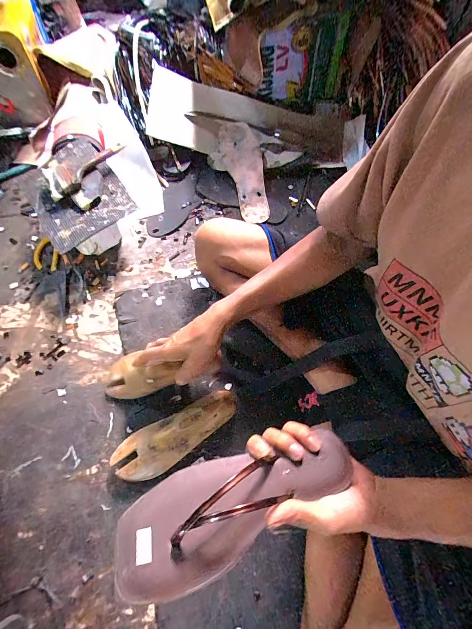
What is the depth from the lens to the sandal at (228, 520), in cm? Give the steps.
Edges: (116, 594), (340, 438)
Physical span parallel to the image plane ≈ 25.6 cm
Span in pixels = √((340 − 116)² + (594 − 438)²) = 273 px
Focal length ≈ 300 px
Distance from the camera = focal length × physical span ÷ span in pixels = 300 × 25.6 ÷ 273 = 28.1 cm
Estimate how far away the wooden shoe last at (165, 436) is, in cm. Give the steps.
Edges: (109, 465), (235, 400)
Physical span parallel to the image plane ≈ 24.0 cm
Span in pixels = √((235 − 109)² + (465 − 400)²) = 142 px
Distance from the camera = focal length × physical span ÷ span in pixels = 300 × 24.0 ÷ 142 = 50.7 cm
